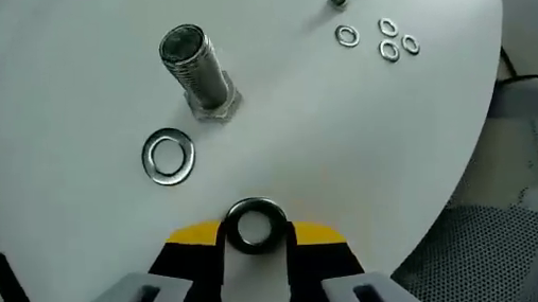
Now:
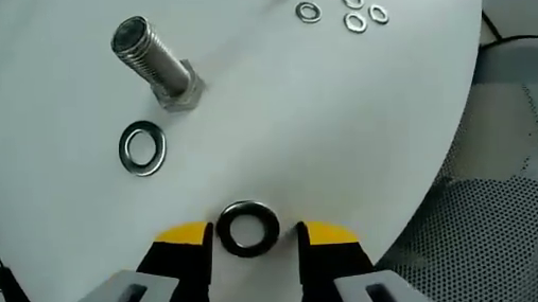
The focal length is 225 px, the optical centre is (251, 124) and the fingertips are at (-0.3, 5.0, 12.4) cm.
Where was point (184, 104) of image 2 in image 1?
[220, 117]
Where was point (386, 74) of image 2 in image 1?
[413, 104]
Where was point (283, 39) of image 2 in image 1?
[321, 61]
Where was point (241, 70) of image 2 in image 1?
[278, 87]
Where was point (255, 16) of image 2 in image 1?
[295, 34]
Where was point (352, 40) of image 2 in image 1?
[385, 67]
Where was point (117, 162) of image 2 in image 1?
[138, 167]
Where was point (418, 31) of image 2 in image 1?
[444, 63]
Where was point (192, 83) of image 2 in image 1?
[230, 96]
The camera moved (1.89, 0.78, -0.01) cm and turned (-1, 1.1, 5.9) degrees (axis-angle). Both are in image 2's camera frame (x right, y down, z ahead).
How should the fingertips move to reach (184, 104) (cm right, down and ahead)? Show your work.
Match in image 1: (220, 117)
Lens distortion: small
Without the rotation = (220, 117) rotated by (1, -1.1, -5.9) degrees = (215, 117)
Parallax in x = 215 - 184 = 31 px
Pixels from centre = 215 - 251 = -36 px
Depth = (focal length * move right - pixels from centre * move ahead) / parallax = (225 * 1.89 - (-36) * (-0.01)) / 31 = (425.25 - 0.36) / 31 = 424.89 / 31 = 13.7 cm
Right of the camera ≈ -4.3 cm
Down from the camera ≈ -1.3 cm
From the fingertips = (right, down, depth) - fingertips = (-4.3, -1.3, 13.7) - (-0.3, 5.0, 12.4) = (-4.0, -6.3, 1.3) cm
Between the fingers? no
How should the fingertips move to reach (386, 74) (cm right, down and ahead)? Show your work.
Match in image 1: (413, 104)
Lens distortion: too large to triangulate
Depth by eye ≈ 14.1 cm
Right of the camera ≈ 9.9 cm
Down from the camera ≈ -3.7 cm
From the fingertips = (right, down, depth) - fingertips = (9.9, -3.7, 14.1) - (-0.3, 5.0, 12.4) = (10.2, -8.7, 1.7) cm
Between the fingers? no
